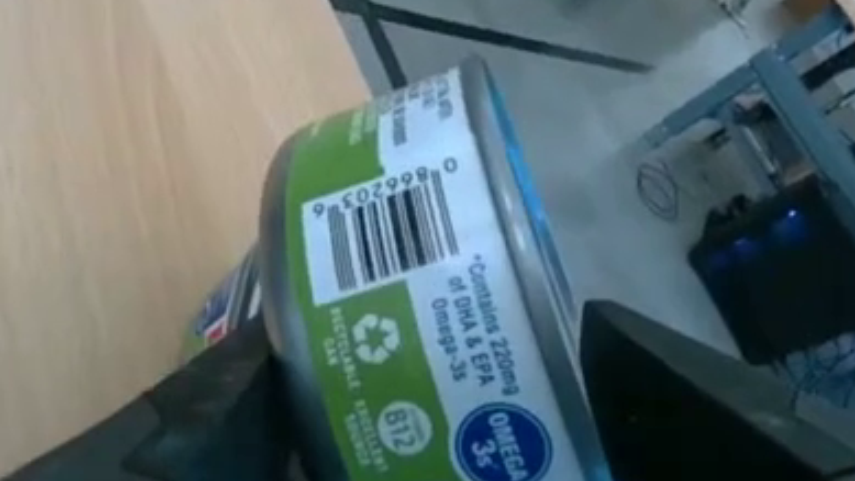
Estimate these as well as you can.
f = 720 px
Question: sideways move needed to align with the can at (416, 291)?
Answer: left: 0.5 cm

